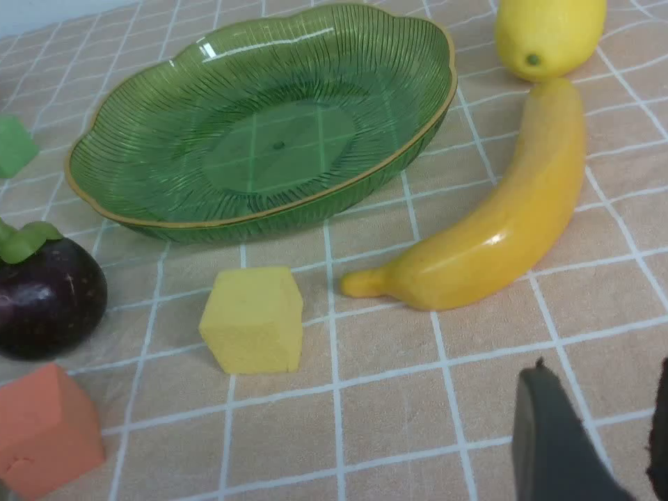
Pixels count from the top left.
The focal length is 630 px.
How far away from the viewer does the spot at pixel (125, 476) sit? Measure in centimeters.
Approximately 26.8 cm.
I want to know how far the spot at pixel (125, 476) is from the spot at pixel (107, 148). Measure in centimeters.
Approximately 23.2 cm.
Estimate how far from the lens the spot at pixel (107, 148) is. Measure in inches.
Approximately 16.7 in.
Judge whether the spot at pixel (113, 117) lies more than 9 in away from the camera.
Yep.
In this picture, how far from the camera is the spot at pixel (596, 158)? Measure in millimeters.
Approximately 336 mm.
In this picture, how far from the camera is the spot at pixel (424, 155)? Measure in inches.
Approximately 14.9 in.
